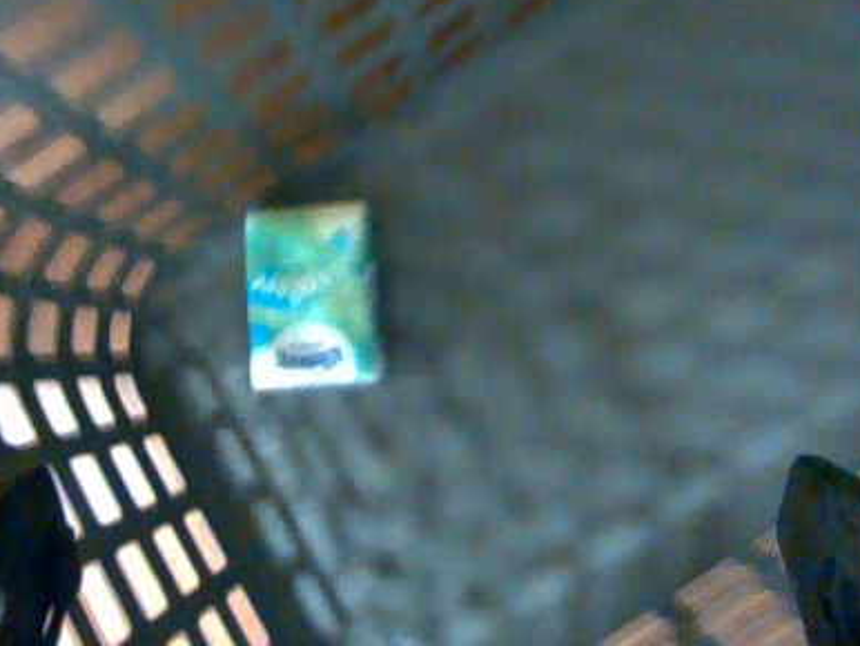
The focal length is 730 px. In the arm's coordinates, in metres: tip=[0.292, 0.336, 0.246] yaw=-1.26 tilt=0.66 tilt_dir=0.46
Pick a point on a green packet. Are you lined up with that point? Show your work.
Green packet: at (315, 330)
Where the gripper would land if lowered vertically: (483, 427)
Gap right in the picture ≈ -0.068 m
Gap up in the picture ≈ 0.039 m
Picture right, in the arm's axes = (cos(yaw), sin(yaw)) = (cos(-1.26), sin(-1.26)) = (0.306, -0.952)
Picture up, in the arm's axes = (-sin(yaw), cos(yaw)) = (0.952, 0.306)
Move = gap right * picture right + gap up * picture up = -0.068 * (0.306, -0.952) + 0.039 * (0.952, 0.306) = (0.016, 0.077) m
Goal = tip + move = (0.292, 0.336) + (0.016, 0.077) = (0.308, 0.413) m
Distance to move = sqrt(0.016^2 + 0.077^2) = 0.079 m
Lined up (within 0.02 m)? 0.079 >= 0.02, so no
